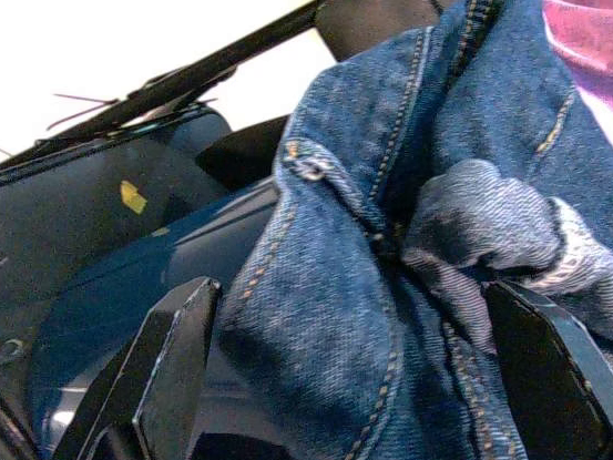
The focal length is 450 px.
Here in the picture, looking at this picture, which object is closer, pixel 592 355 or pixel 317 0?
pixel 592 355

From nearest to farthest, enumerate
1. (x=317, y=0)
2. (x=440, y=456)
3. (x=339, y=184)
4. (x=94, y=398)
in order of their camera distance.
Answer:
(x=94, y=398), (x=440, y=456), (x=339, y=184), (x=317, y=0)

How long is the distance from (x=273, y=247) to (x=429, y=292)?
0.051 meters

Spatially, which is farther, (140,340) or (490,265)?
(490,265)

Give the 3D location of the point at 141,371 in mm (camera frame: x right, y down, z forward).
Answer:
(-27, 24, 75)

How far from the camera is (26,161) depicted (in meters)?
0.484

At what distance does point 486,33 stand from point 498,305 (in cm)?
12.0

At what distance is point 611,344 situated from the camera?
113 mm

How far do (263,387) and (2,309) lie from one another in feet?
1.220

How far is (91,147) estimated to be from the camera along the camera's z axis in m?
0.491

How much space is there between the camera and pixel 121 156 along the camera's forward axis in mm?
522

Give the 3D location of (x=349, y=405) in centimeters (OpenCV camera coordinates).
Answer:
(1.0, 4.2, 10.8)

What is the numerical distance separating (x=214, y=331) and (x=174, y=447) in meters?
0.037

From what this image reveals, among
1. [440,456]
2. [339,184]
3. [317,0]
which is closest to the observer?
[440,456]

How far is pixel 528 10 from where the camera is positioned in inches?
6.78

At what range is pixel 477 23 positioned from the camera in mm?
178

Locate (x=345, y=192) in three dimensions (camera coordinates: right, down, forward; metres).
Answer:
(0.013, -0.012, 0.149)

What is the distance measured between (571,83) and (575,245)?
0.258 feet

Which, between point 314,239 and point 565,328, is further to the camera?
point 314,239

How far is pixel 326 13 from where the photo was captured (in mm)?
471

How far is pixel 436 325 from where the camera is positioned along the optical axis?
0.131 metres

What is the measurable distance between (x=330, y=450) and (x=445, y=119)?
109mm

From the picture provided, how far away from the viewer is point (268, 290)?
11.5cm
